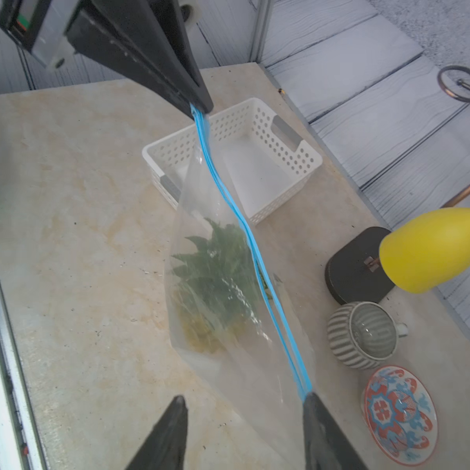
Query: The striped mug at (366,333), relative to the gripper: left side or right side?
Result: right
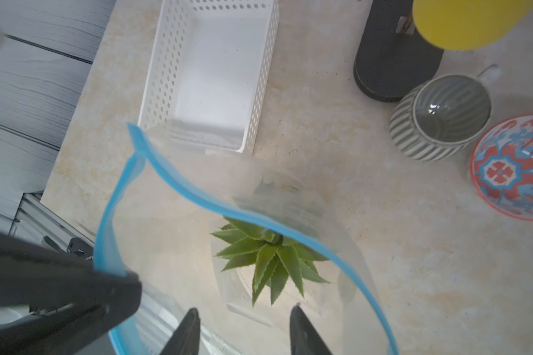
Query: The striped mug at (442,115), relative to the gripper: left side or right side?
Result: right
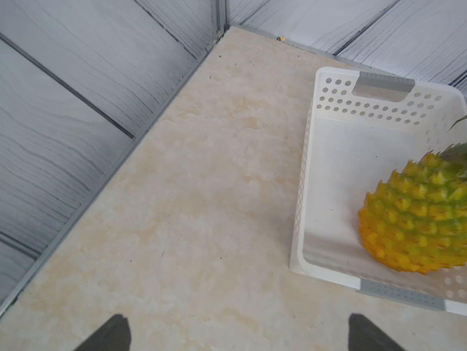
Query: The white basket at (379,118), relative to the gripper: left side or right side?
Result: right
